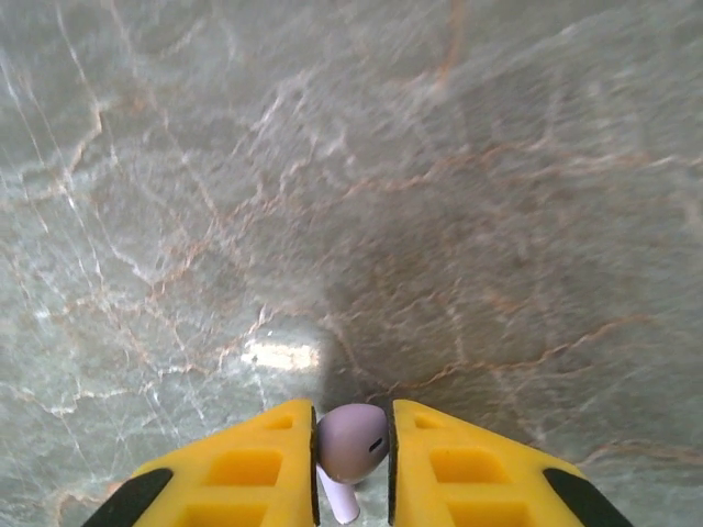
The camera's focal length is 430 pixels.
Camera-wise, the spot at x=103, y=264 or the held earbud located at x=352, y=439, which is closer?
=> The held earbud located at x=352, y=439
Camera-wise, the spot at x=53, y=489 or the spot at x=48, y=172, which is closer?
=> The spot at x=48, y=172
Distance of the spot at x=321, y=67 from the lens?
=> Approximately 8.0 cm
